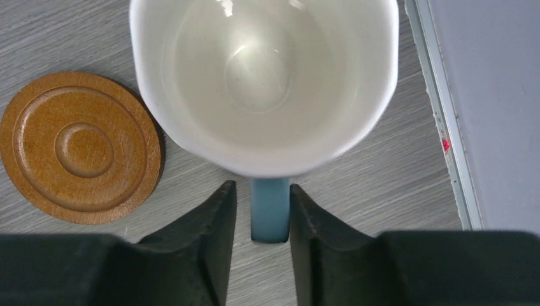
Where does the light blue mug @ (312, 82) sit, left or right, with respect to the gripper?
right

